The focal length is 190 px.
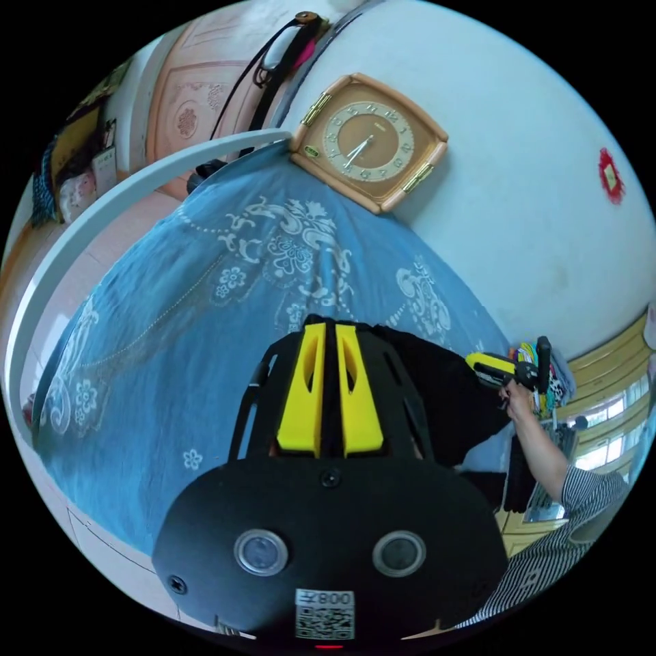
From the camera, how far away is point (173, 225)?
328mm

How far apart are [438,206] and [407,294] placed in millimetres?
628

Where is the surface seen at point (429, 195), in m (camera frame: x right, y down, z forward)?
(0.525, -0.731, 0.786)

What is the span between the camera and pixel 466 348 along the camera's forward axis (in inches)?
32.75

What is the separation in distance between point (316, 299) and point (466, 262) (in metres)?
1.15

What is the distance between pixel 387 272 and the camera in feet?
2.22

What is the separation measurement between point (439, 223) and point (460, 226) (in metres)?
0.13

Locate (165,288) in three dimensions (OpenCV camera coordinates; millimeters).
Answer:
(-329, -87, 290)

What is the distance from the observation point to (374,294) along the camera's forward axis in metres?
0.60

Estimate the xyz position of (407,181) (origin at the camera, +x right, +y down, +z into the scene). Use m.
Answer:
(0.348, -0.685, 0.669)

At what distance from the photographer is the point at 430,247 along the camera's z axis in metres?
1.04

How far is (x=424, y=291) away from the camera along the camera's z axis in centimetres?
77.7

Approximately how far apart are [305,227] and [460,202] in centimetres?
88.6

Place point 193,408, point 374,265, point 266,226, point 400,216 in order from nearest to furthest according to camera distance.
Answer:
point 193,408 → point 266,226 → point 374,265 → point 400,216

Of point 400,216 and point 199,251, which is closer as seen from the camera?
point 199,251

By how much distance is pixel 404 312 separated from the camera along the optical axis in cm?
64.5

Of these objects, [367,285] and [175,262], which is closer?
[175,262]

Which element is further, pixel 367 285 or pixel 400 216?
pixel 400 216

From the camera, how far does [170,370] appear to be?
26.2cm

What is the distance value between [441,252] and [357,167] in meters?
0.73

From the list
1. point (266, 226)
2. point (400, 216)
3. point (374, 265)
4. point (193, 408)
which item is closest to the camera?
point (193, 408)

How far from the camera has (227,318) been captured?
1.147 ft

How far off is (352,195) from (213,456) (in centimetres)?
102.8
